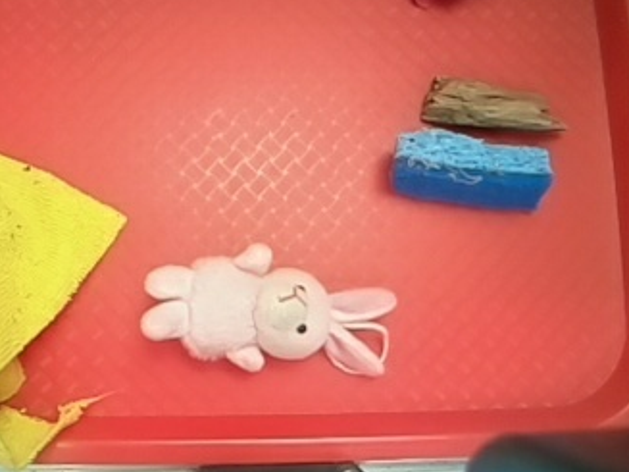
At which pixel can you see the tray, and how far away, in inches?
=> (x=222, y=33), 11.7 in
In this picture, how far from the camera is the blue sponge block in inches?
=> 11.4 in
Please give distance of the brown wood chip seen at (x=489, y=103) from the surface at (x=222, y=72). I need it in inches.
=> 4.9 in
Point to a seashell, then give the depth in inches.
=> I can't see the seashell here.
